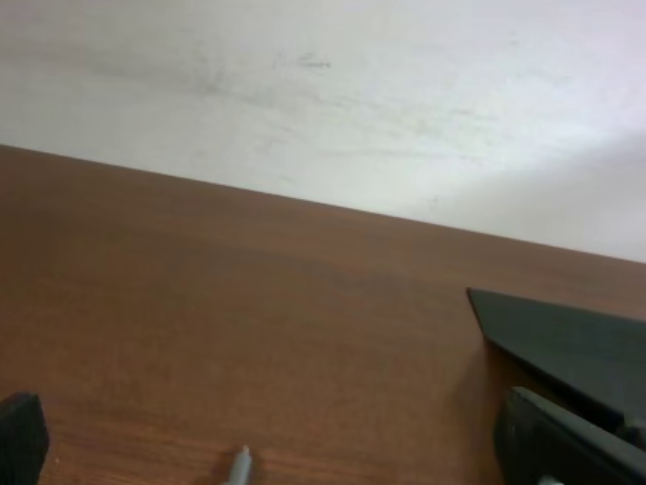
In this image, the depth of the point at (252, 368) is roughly 34.5 cm.
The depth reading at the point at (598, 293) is 57.0 cm.
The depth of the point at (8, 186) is 50.6 cm.
